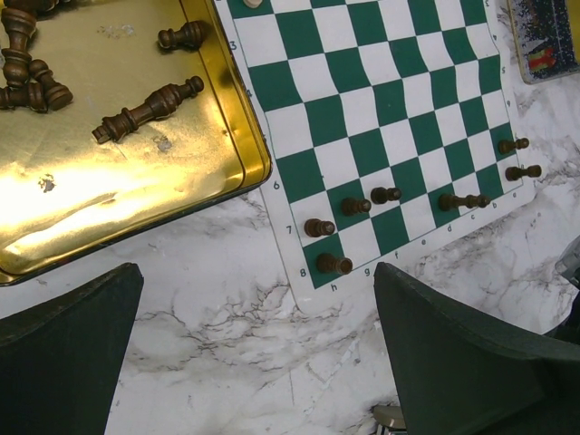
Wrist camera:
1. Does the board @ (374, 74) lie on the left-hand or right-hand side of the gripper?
right
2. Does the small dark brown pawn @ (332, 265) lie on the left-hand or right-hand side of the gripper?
right
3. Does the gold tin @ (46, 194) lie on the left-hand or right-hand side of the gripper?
left
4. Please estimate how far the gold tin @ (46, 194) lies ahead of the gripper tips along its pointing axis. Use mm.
87 mm
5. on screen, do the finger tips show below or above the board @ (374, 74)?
below
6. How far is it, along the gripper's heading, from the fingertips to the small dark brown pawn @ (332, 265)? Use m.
0.093 m
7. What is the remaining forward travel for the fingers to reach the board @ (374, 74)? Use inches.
9.7 in
